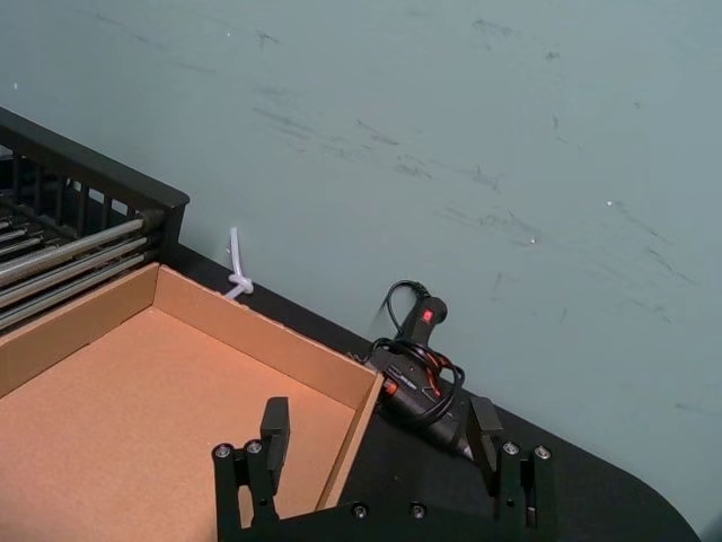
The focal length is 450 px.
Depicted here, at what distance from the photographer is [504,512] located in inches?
5.54

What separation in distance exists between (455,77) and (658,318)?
0.25 m

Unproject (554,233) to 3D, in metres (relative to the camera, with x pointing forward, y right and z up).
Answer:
(0.357, 0.154, 0.036)

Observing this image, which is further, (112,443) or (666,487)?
(666,487)

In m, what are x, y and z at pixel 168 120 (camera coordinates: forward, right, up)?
(0.432, -0.191, 0.154)

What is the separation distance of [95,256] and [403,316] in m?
0.26

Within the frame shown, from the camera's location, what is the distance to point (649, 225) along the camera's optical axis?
33.4 centimetres

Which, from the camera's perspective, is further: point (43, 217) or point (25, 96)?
point (25, 96)

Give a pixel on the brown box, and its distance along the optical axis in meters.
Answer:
(271, 339), 0.341 meters

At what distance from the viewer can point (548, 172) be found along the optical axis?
1.127 ft

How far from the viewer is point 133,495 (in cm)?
23.0

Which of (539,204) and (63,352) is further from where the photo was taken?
(539,204)

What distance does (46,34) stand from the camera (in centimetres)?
44.4

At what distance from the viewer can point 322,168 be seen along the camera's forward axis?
1.310 feet

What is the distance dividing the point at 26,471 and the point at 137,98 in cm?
35.1

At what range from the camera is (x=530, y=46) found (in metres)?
0.32

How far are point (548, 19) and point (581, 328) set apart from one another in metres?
0.24

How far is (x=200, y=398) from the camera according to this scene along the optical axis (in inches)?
11.81
